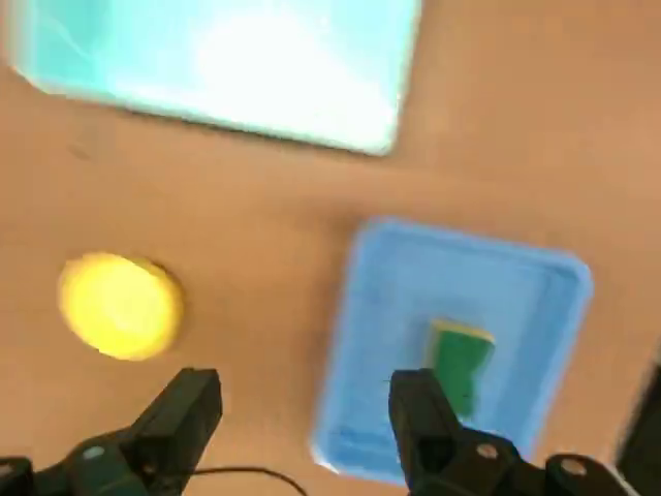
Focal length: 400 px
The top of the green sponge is 30 mm above the tabletop.
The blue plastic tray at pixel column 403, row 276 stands 28 mm high.
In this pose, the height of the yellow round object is 45 mm.
